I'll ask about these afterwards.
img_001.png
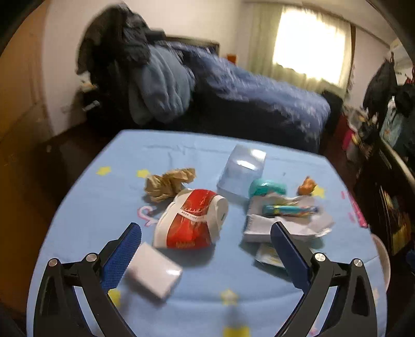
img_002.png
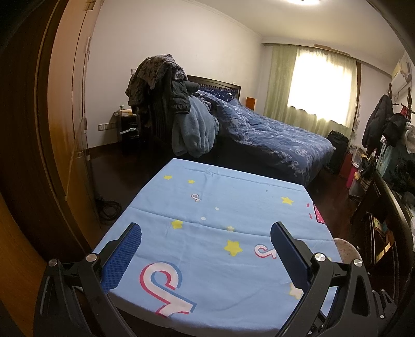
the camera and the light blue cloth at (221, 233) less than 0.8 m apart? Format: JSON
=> {"answer": true}
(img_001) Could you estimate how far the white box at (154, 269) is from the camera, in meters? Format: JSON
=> {"answer_m": 0.122}
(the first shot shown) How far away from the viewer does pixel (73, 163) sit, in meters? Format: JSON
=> {"answer_m": 1.060}
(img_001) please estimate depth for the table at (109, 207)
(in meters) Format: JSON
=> {"answer_m": 0.190}
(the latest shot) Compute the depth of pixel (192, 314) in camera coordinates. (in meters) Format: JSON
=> {"answer_m": 0.175}
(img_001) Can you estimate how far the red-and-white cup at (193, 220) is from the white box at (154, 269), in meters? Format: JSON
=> {"answer_m": 0.062}
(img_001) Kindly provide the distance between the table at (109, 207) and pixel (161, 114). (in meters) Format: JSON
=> {"answer_m": 0.485}
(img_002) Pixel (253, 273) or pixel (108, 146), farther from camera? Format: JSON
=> {"answer": "pixel (108, 146)"}
